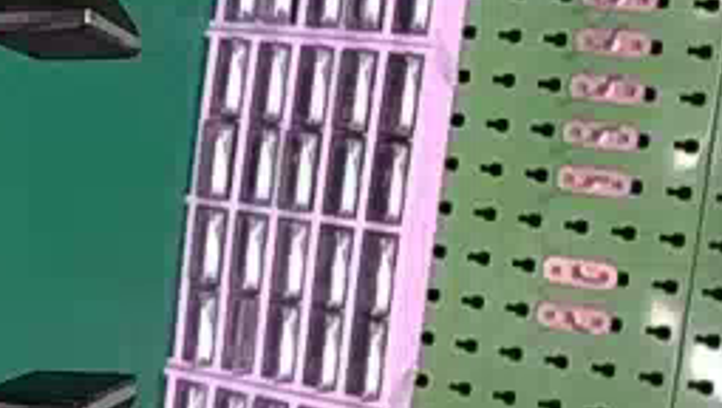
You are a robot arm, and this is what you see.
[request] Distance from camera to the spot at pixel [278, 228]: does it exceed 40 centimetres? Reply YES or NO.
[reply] YES.
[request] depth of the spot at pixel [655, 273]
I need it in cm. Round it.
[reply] ~63 centimetres.
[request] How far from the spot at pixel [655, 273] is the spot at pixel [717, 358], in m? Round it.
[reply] ~0.11 metres.
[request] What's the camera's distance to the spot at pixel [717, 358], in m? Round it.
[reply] ~0.61 metres.
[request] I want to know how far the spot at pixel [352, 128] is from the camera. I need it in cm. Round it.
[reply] ~56 centimetres.
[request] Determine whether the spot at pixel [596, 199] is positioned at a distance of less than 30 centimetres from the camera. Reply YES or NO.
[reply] NO.
